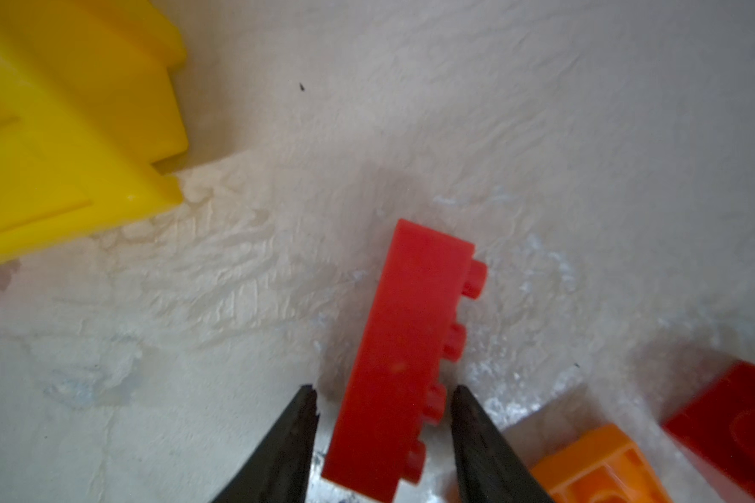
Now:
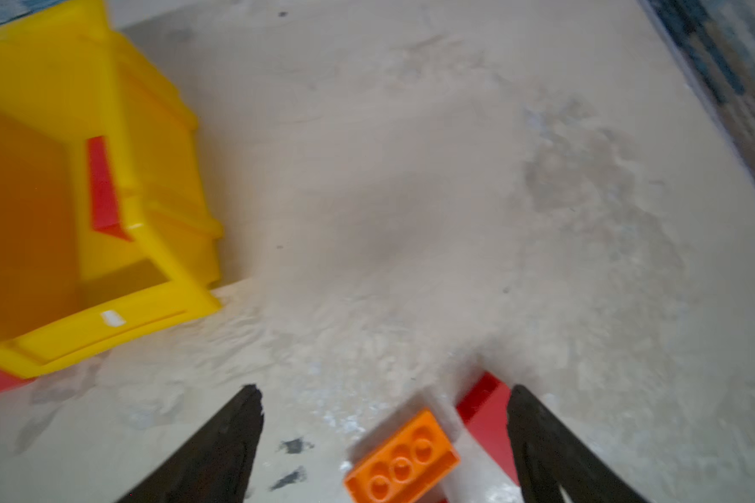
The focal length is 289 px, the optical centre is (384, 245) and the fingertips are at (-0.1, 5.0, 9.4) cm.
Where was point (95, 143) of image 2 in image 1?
out of view
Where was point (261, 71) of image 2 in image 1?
out of view
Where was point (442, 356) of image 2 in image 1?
[644, 327]
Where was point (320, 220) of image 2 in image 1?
[380, 28]
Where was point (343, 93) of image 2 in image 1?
out of view
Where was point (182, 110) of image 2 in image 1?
out of view
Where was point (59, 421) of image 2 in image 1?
out of view
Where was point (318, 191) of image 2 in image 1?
out of view
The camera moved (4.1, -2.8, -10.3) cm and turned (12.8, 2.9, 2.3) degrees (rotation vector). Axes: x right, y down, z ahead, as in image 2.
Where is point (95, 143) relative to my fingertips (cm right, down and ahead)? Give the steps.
In image 1: out of view, so can't triangulate
Depth: about 19.5 cm
Right of the camera: about -19.6 cm
Down from the camera: about -6.5 cm
Offset = (right, down, depth) - fingertips = (-19.6, -6.5, 19.5) - (-0.1, 5.0, 9.4) = (-19.5, -11.5, 10.1) cm
Between the fingers? no
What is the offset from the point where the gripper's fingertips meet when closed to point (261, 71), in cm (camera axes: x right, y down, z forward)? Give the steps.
In image 1: out of view, so can't triangulate
Depth: about 24.2 cm
Right of the camera: about -10.3 cm
Down from the camera: about -13.7 cm
Offset = (right, down, depth) - fingertips = (-10.3, -13.7, 24.2) - (-0.1, 5.0, 9.4) = (-10.2, -18.7, 14.8) cm
Between the fingers? no
